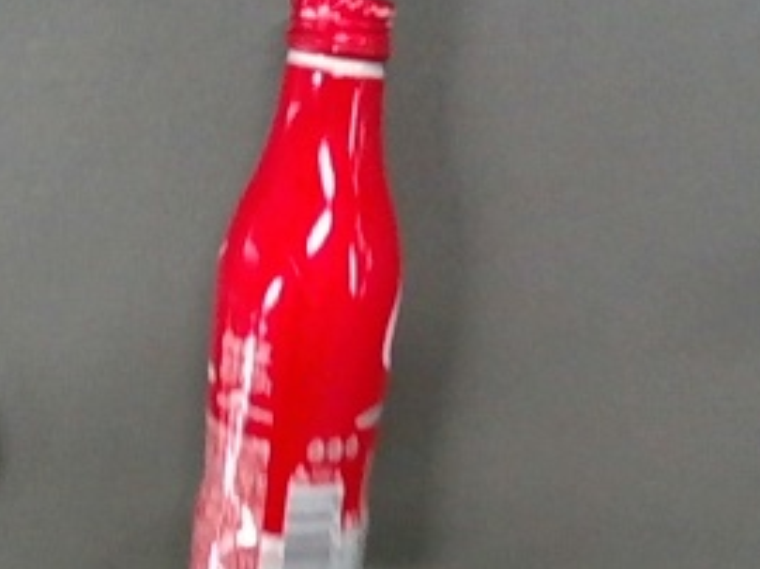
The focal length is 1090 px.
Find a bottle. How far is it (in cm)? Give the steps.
Location: (308, 263)
Opposite edges: (216, 311), (393, 327)
Apparent span = √((393 - 216)² + (327 - 311)²) = 178 px
Real span ≈ 4.8 cm
Depth = focal length · real span / apparent span = 1090 · 4.8 / 178 = 29.4 cm
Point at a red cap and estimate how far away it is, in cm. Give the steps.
Location: (339, 21)
Opposite edges: (291, 16), (389, 27)
Apparent span = √((389 - 291)² + (27 - 16)²) = 99 px
Real span ≈ 2.5 cm
Depth = focal length · real span / apparent span = 1090 · 2.5 / 99 = 27.5 cm
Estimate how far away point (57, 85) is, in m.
0.320
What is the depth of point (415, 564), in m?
0.356
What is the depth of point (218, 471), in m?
0.303
